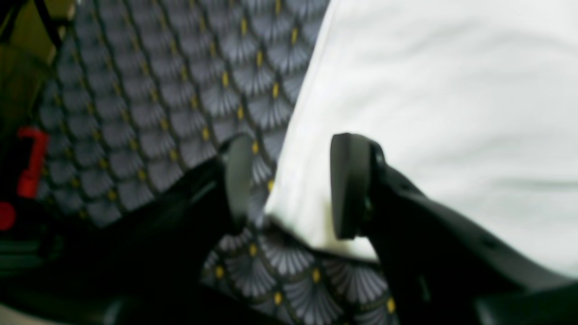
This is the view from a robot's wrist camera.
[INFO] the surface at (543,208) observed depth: 12 centimetres
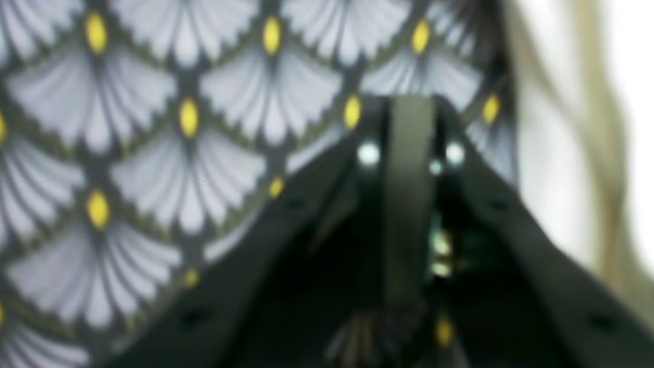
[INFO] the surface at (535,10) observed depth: 11 centimetres
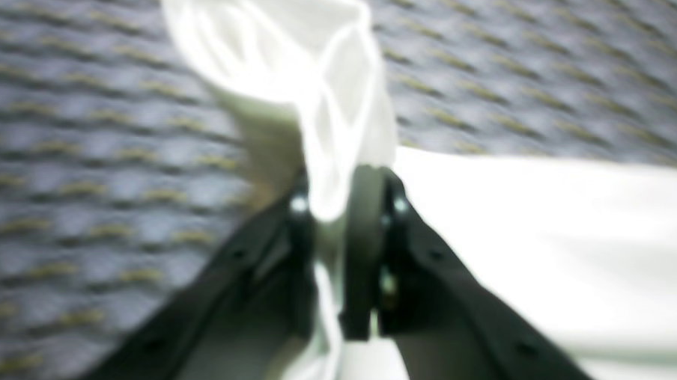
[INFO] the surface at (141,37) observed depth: 23 centimetres
